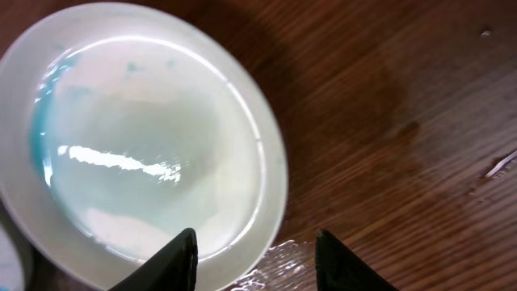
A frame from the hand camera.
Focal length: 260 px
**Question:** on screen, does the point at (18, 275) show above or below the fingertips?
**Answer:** below

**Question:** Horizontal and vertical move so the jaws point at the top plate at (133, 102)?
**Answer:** left: 3.0 inches / up: 1.1 inches

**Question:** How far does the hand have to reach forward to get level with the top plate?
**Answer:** 3.3 inches

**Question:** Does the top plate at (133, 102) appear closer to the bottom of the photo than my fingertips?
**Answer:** no

